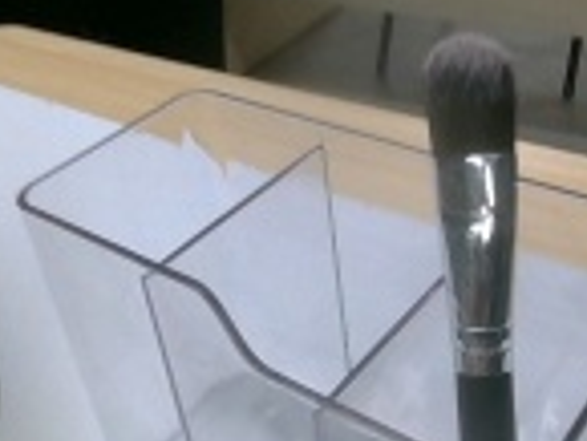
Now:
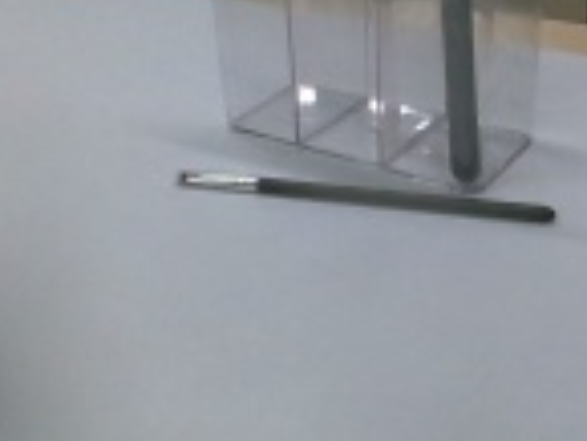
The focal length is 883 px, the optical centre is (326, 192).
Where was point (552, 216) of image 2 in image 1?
out of view
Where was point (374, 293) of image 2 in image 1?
out of view
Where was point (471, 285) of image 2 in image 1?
out of view
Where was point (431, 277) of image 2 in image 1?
out of view
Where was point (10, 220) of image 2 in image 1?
out of view
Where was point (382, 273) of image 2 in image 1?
out of view
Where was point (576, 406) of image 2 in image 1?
out of view
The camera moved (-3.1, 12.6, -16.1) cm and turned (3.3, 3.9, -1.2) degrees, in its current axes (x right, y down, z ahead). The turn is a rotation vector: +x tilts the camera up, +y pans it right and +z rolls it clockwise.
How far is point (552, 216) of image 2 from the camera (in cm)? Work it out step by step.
Same point in image 1: out of view, so can't triangulate
Estimated depth ≈ 31.8 cm
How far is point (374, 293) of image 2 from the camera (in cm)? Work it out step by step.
Same point in image 1: out of view, so can't triangulate
Estimated depth ≈ 28.8 cm
